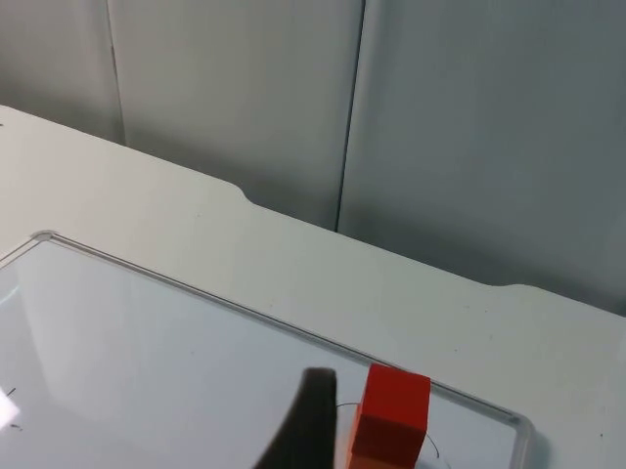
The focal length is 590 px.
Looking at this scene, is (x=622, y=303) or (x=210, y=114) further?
(x=210, y=114)

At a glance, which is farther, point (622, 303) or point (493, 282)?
point (493, 282)

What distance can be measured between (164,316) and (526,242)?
0.44 meters

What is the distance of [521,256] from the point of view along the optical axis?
0.75 m

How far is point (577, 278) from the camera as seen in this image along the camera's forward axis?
73.5 centimetres

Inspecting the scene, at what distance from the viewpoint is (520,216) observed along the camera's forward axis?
0.72 m

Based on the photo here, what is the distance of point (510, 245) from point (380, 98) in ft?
0.81

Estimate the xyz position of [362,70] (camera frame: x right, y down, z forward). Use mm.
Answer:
(60, -216, 714)

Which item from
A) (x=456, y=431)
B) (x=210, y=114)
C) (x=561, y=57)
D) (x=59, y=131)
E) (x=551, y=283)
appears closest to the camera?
(x=456, y=431)

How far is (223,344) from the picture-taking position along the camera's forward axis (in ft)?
1.98

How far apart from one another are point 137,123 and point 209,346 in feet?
1.63

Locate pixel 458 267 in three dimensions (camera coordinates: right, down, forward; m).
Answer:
(0.197, 0.021, 0.805)

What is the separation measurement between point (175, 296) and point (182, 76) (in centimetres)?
36.6

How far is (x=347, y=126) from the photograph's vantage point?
0.77 metres

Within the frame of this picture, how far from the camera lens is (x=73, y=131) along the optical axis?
941 mm

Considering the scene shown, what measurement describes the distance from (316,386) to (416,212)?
0.70 m

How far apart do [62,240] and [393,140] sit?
16.49 inches

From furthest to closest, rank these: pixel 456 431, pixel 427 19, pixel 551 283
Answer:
pixel 551 283, pixel 427 19, pixel 456 431

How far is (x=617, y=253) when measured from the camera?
69.3cm

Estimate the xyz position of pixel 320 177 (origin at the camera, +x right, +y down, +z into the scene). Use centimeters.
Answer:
(1.2, -10.4, 83.3)

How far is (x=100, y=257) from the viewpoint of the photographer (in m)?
0.69

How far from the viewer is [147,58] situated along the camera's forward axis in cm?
87.1

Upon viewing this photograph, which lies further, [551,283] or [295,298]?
[551,283]
